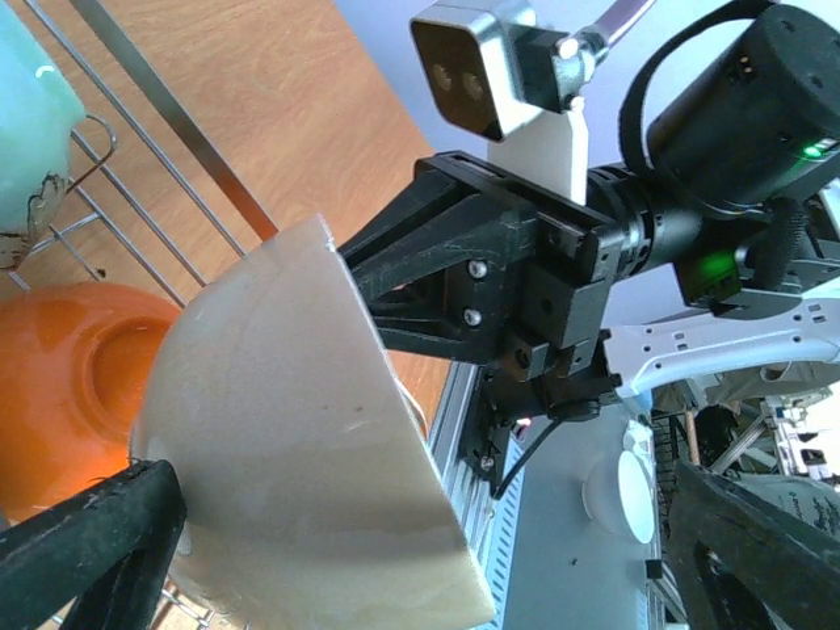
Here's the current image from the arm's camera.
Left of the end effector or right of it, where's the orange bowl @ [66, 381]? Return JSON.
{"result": "left"}
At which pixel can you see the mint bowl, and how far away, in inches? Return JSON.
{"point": [28, 118], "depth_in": 7}
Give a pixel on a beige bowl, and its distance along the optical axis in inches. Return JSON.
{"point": [301, 433], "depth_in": 4}
